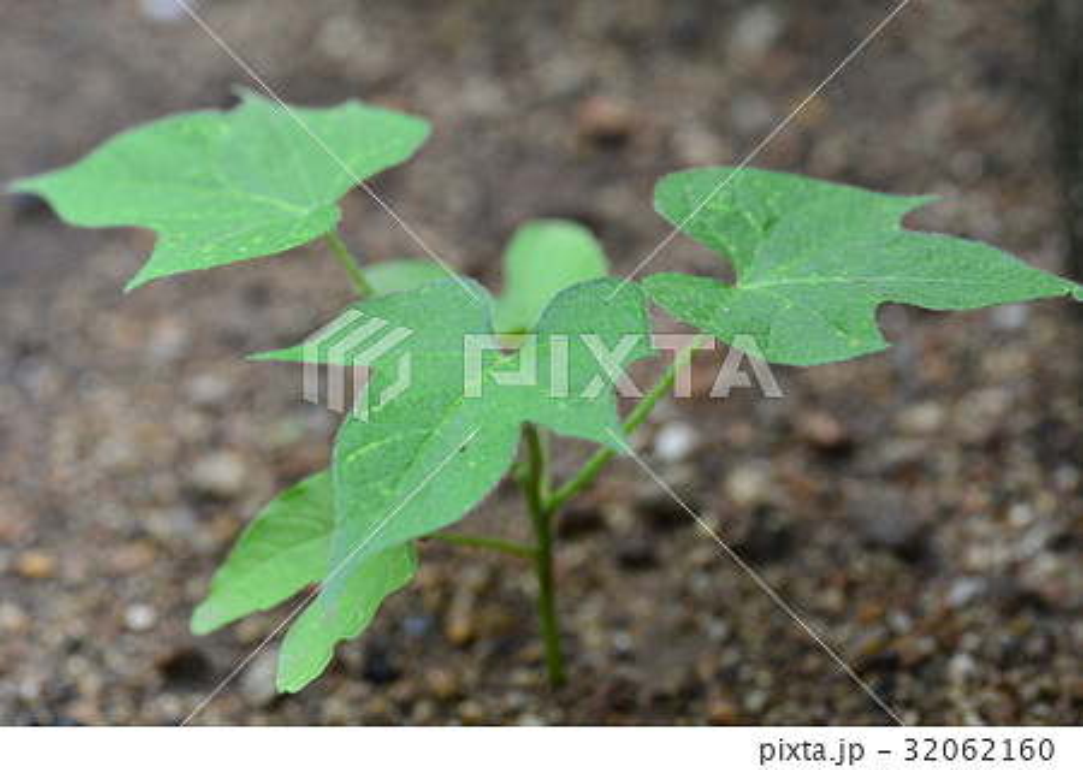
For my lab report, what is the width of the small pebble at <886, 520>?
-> 10 mm
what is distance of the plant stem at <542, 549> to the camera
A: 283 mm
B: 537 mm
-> A
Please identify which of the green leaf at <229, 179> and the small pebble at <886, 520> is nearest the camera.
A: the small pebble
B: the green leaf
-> B
